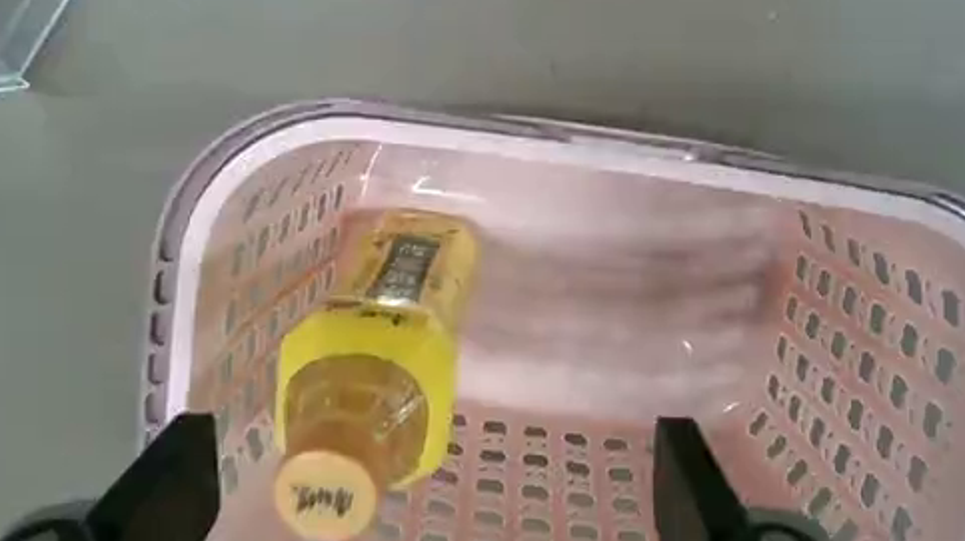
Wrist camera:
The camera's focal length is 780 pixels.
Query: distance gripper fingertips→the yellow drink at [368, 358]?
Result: 100 millimeters
